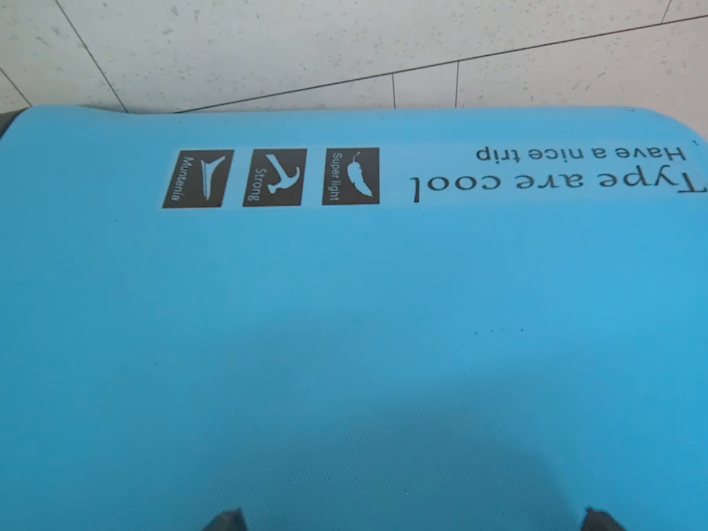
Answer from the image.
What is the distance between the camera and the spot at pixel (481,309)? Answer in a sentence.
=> The spot at pixel (481,309) has a depth from the camera of 12.2 centimetres.
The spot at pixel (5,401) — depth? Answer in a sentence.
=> The spot at pixel (5,401) sits 12.2 centimetres from the camera.
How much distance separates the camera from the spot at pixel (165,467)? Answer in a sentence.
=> In this image, the depth of the spot at pixel (165,467) is roughly 10.7 centimetres.
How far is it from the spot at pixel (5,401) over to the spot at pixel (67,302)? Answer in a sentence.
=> The spot at pixel (5,401) and the spot at pixel (67,302) are 2.9 centimetres apart.
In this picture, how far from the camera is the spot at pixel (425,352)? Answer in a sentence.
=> From where the picture was taken, the spot at pixel (425,352) is about 11.7 centimetres away.
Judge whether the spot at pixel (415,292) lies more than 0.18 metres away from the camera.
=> no
